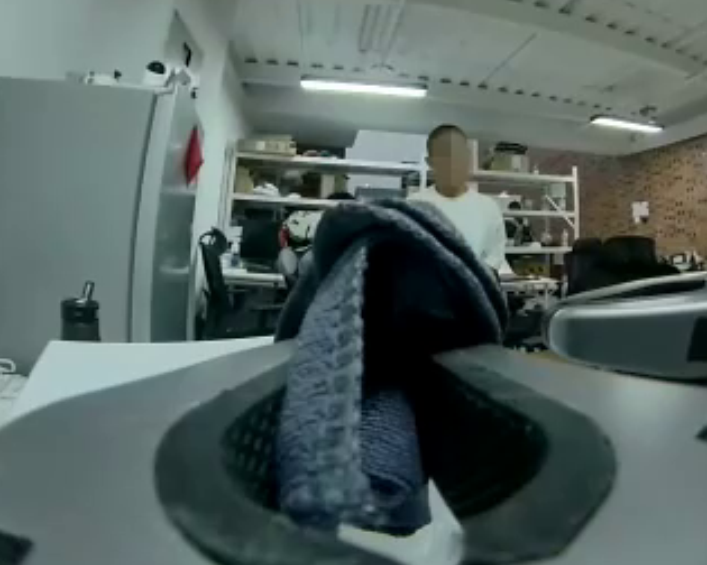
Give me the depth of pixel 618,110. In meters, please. Maybe 3.307 m.
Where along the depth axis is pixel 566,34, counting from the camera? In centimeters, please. 179.0 cm, roughly.
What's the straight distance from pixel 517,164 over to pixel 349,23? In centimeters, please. Estimated: 241.2 cm.
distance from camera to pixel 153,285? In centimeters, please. About 77.6 cm.
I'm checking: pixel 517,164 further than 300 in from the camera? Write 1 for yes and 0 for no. 0
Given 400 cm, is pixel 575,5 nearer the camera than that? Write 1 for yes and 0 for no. 1
